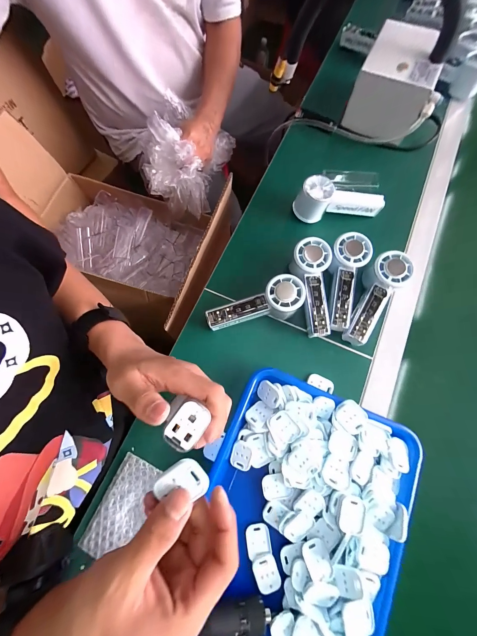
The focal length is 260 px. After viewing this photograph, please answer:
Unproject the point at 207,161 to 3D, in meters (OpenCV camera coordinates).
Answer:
(-0.075, -0.378, 0.619)

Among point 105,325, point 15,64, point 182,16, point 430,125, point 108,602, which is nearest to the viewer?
point 108,602

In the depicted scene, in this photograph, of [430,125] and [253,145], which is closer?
[430,125]

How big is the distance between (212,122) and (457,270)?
224.5 cm

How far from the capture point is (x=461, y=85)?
1.768ft

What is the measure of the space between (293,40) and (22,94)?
70.0cm

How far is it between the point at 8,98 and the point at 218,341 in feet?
2.685

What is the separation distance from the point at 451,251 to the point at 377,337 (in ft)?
7.284

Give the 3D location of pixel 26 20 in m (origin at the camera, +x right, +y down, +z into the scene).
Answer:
(-0.479, -0.673, 0.580)

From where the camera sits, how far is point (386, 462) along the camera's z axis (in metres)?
0.341

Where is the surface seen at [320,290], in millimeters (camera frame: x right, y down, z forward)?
(128, -43, 400)

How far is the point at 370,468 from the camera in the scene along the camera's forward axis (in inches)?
13.23

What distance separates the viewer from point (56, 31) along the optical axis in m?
0.510

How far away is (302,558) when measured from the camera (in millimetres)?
317

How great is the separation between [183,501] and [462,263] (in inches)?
100.39

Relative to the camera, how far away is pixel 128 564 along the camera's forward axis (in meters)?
0.164

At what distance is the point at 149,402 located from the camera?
207 mm

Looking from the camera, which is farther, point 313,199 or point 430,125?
point 430,125

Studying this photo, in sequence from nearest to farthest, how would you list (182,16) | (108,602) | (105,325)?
(108,602) < (105,325) < (182,16)

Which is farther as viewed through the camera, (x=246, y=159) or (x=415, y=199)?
(x=246, y=159)

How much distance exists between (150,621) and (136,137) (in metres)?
0.897

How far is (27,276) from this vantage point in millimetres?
234

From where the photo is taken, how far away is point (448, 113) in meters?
0.578
